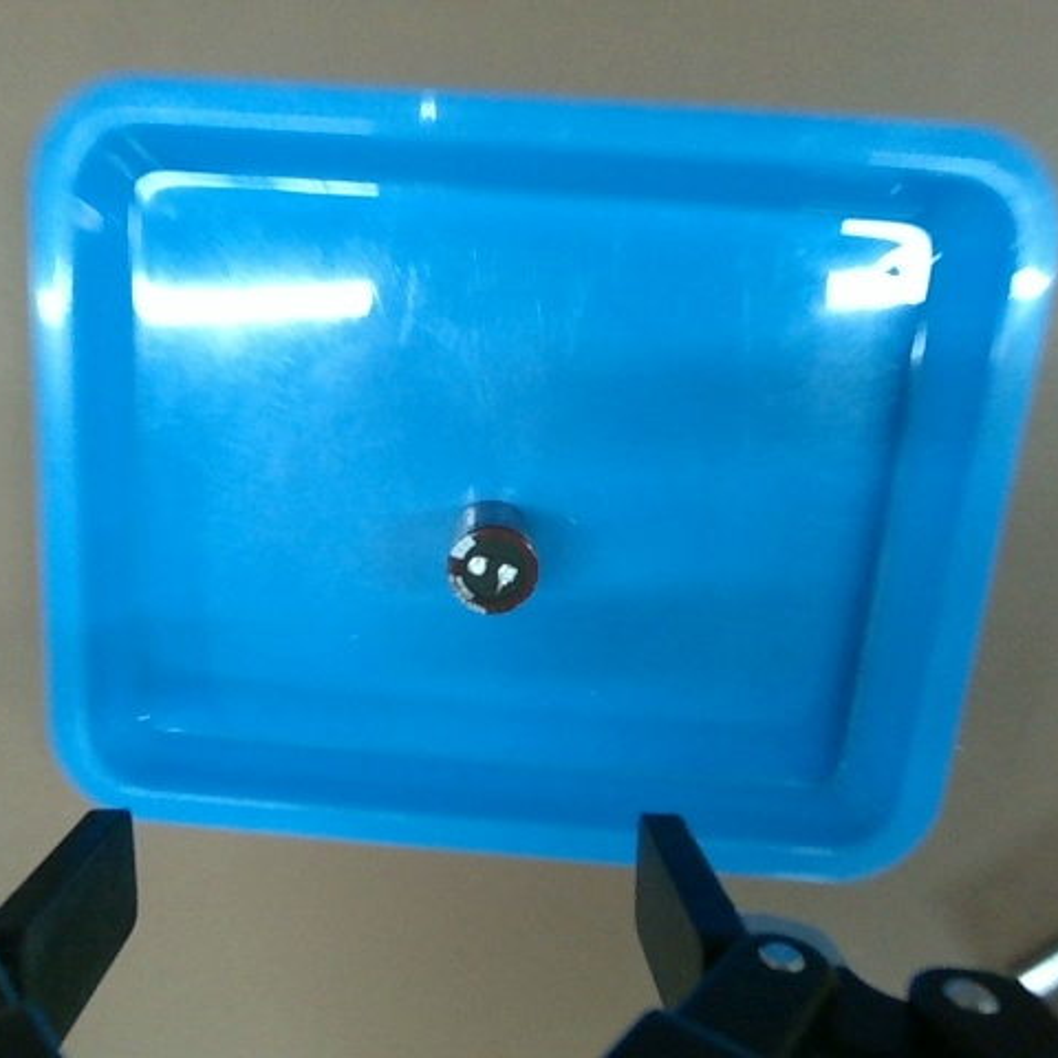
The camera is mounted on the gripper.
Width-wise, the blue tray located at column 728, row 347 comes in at 13.1 in.
